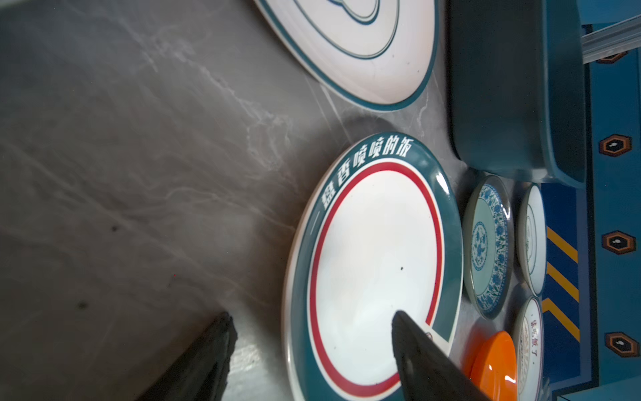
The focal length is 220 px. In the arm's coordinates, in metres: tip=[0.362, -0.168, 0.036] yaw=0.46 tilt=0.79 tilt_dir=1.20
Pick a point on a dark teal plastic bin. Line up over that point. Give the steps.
Dark teal plastic bin: at (517, 94)
Where the gripper would land: (298, 317)
Gap right in the image ≈ 0.174 m
Gap up in the image ≈ 0.127 m
Image right, in the arm's axes = (cos(yaw), sin(yaw)) = (cos(0.46), sin(0.46)) = (0.896, 0.444)
Image up, in the arm's axes = (-sin(yaw), cos(yaw)) = (-0.444, 0.896)
Move = gap right × image right + gap up × image up = 0.174 × (0.896, 0.444) + 0.127 × (-0.444, 0.896) = (0.100, 0.191) m
Goal = tip + move = (0.362, -0.168) + (0.100, 0.191) = (0.462, 0.023) m
Distance to move = √(0.100² + 0.191²) = 0.216 m
Lined up already (within 0.02 m)? 0.216 ≥ 0.02, so no
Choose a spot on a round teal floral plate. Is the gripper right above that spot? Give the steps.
Round teal floral plate: at (488, 229)
Where the gripper would land: (298, 317)
Gap right in the image ≈ 0.301 m
Gap up in the image ≈ 0.017 m
Image right, in the arm's axes = (cos(yaw), sin(yaw)) = (cos(0.46), sin(0.46)) = (0.896, 0.444)
Image up, in the arm's axes = (-sin(yaw), cos(yaw)) = (-0.444, 0.896)
Move = gap right × image right + gap up × image up = 0.301 × (0.896, 0.444) + 0.017 × (-0.444, 0.896) = (0.262, 0.149) m
Goal = tip + move = (0.362, -0.168) + (0.262, 0.149) = (0.624, -0.019) m
Distance to move = √(0.262² + 0.149²) = 0.301 m
Lined up (within 0.02 m)? 0.301 ≥ 0.02, so no
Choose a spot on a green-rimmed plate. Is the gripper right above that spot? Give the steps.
Green-rimmed plate: at (377, 254)
Where the gripper would land: (298, 317)
Gap right in the image ≈ 0.072 m
Gap up in the image ≈ 0.015 m
Image right, in the arm's axes = (cos(yaw), sin(yaw)) = (cos(0.46), sin(0.46)) = (0.896, 0.444)
Image up, in the arm's axes = (-sin(yaw), cos(yaw)) = (-0.444, 0.896)
Move = gap right × image right + gap up × image up = 0.072 × (0.896, 0.444) + 0.015 × (-0.444, 0.896) = (0.058, 0.045) m
Goal = tip + move = (0.362, -0.168) + (0.058, 0.045) = (0.420, -0.123) m
Distance to move = √(0.058² + 0.045²) = 0.073 m
Lined up (within 0.02 m)? 0.073 ≥ 0.02, so no
